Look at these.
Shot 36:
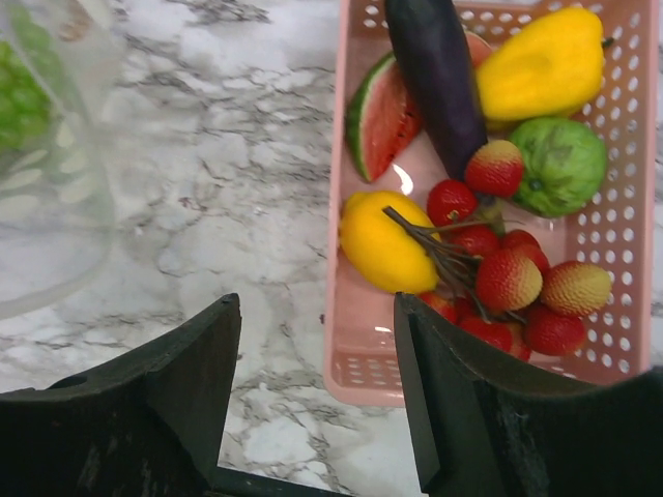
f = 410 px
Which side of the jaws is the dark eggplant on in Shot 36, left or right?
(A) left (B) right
B

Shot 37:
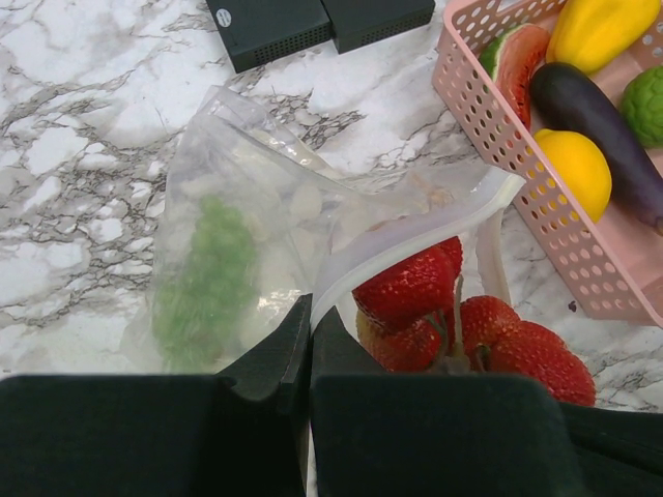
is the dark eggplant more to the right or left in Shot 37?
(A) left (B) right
B

